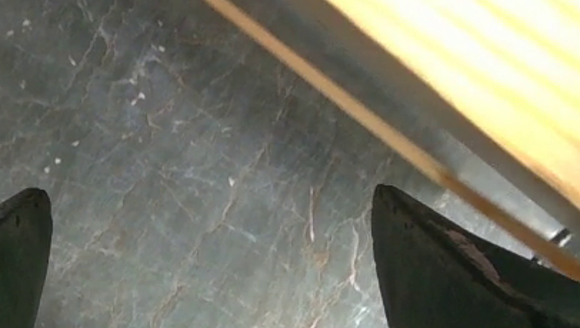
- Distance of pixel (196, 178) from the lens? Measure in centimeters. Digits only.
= 36.1
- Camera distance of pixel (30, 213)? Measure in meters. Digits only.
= 0.127
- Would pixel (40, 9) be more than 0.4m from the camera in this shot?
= No.
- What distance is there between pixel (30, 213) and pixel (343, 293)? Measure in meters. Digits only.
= 0.302
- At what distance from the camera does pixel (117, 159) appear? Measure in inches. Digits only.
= 13.3
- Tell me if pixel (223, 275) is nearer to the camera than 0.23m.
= No.
